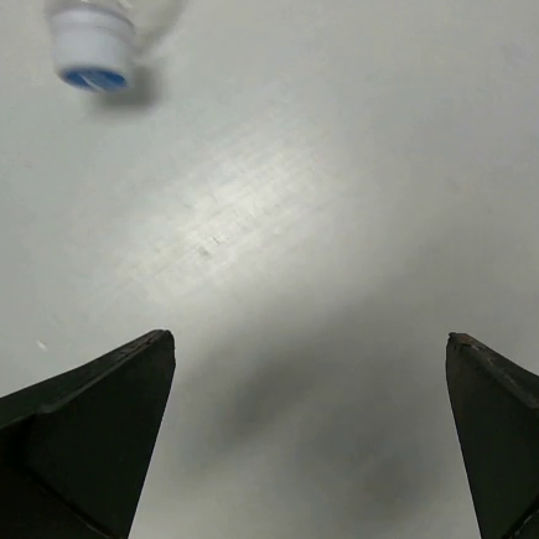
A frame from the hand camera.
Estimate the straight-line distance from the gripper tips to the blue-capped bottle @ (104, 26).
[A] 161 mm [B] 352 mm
A

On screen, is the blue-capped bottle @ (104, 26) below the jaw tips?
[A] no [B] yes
A

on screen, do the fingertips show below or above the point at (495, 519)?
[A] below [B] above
B

